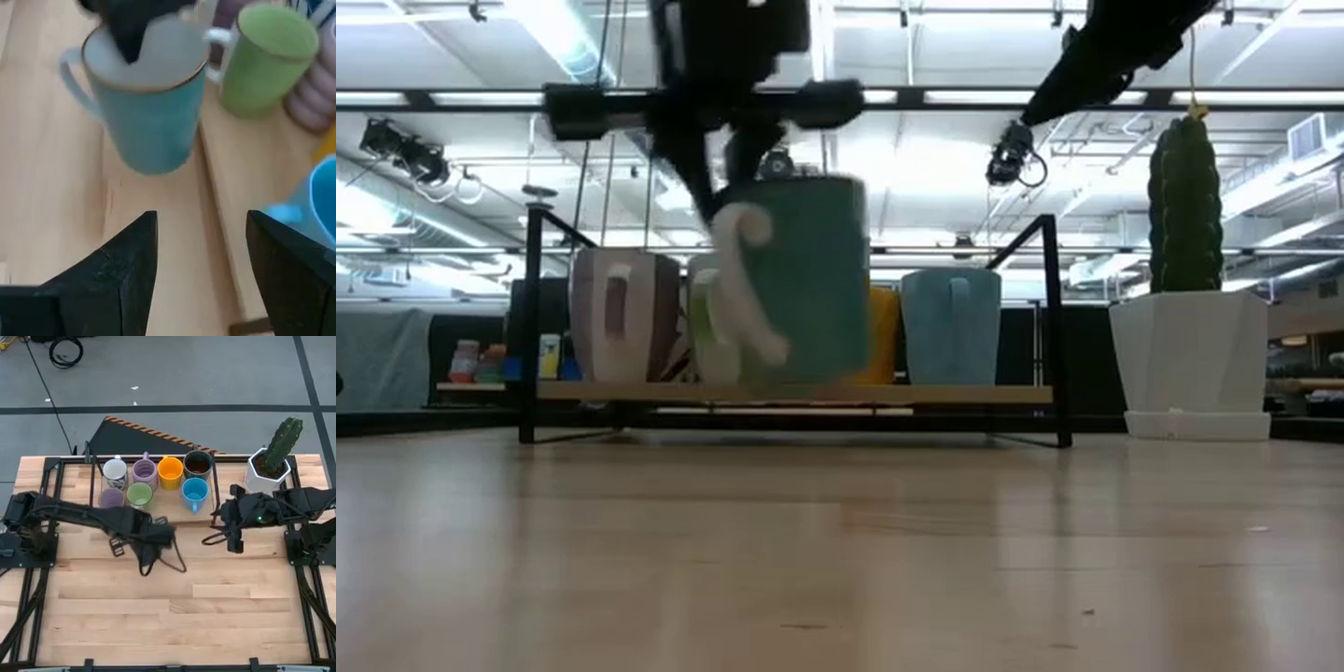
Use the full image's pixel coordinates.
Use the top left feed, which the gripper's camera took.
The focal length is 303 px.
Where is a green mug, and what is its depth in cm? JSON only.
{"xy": [268, 61], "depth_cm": 28.4}
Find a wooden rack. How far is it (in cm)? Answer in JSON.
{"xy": [240, 177], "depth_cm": 32.9}
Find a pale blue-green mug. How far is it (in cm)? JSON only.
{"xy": [146, 103], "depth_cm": 22.3}
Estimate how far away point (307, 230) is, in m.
0.22
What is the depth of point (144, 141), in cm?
27.3
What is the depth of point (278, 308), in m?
0.08
